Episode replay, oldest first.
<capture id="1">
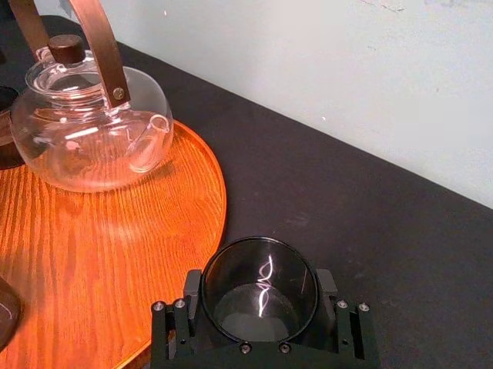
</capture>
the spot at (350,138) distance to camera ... 36.4 cm
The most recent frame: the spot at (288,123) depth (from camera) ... 39.3 cm
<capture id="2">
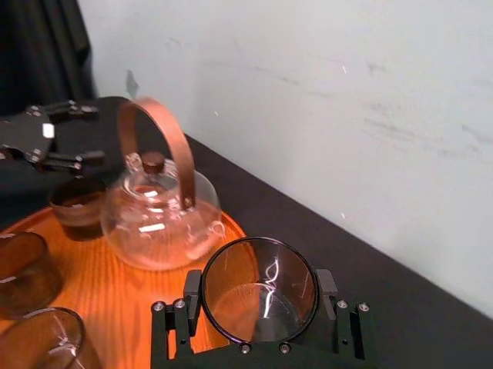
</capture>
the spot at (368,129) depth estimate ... 36.7 cm
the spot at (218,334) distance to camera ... 15.8 cm
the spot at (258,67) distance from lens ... 45.9 cm
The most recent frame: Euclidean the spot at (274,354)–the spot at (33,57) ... 110.5 cm
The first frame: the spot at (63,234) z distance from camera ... 25.8 cm
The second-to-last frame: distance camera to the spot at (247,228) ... 27.0 cm
